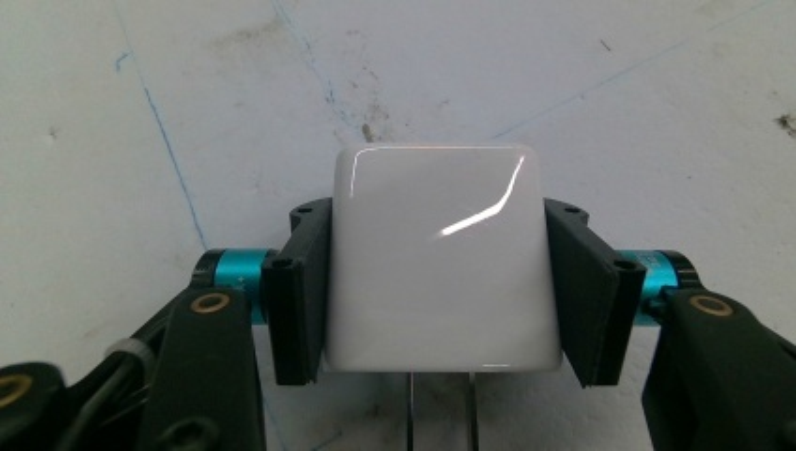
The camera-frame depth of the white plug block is 7cm.
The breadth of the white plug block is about 4cm.
